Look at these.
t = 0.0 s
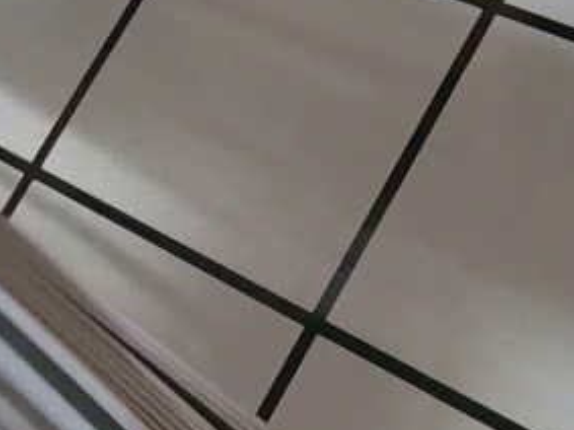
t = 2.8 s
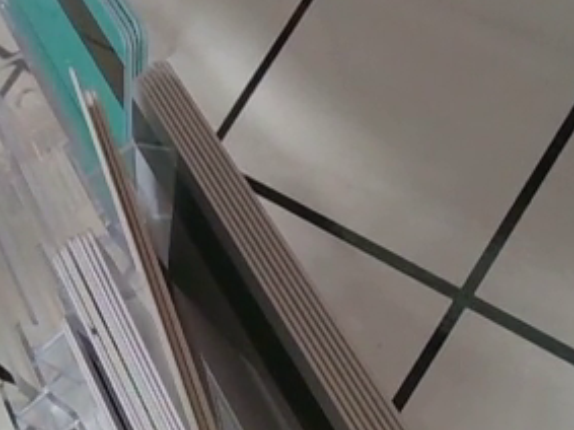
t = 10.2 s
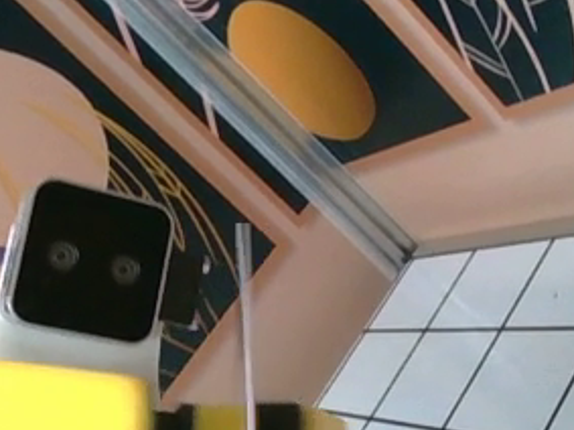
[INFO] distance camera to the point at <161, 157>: 85 cm
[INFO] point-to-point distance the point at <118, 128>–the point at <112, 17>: 12 cm
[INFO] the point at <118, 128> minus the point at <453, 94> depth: 13 cm
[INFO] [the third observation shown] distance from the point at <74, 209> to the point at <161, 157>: 64 cm
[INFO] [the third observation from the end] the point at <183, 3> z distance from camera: 25 cm
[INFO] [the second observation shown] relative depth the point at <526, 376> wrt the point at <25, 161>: -9 cm
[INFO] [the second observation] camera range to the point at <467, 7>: 26 cm
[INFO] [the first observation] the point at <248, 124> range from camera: 23 cm
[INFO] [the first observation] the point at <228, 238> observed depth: 22 cm
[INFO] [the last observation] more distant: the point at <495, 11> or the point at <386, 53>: The point at <386, 53>
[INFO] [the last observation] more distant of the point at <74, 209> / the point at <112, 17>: The point at <112, 17>
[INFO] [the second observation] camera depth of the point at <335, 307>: 24 cm
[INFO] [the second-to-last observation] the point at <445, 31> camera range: 26 cm
